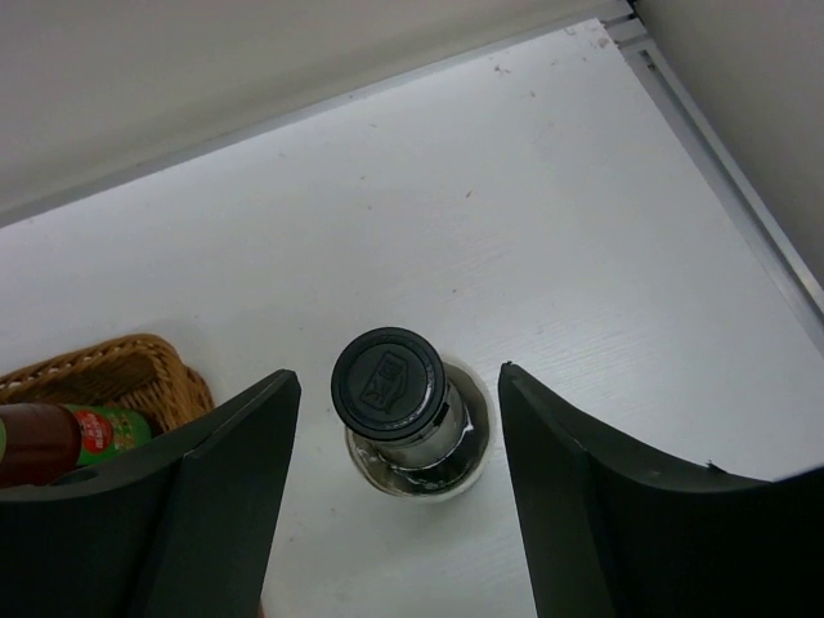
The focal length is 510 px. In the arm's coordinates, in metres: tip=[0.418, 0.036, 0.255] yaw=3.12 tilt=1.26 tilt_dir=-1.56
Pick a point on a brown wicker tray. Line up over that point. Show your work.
Brown wicker tray: pixel (135, 372)
Where the gripper would land: (397, 379)
Gap right in the image ≈ -0.235 m
Gap up in the image ≈ 0.067 m
Image right, in the arm's axes = (cos(yaw), sin(yaw)) = (cos(3.12), sin(3.12)) = (-1.000, 0.022)
Image up, in the arm's axes = (-sin(yaw), cos(yaw)) = (-0.022, -1.000)
Move = gap right × image right + gap up × image up = -0.235 × (-1.000, 0.022) + 0.067 × (-0.022, -1.000) = (0.234, -0.072) m
New position = tip + move = (0.418, 0.036) + (0.234, -0.072) = (0.652, -0.036) m
Distance to move = √(0.234² + (-0.072)²) = 0.245 m
Lined up before the move (within 0.02 m)? 0.245 ≥ 0.02, so no
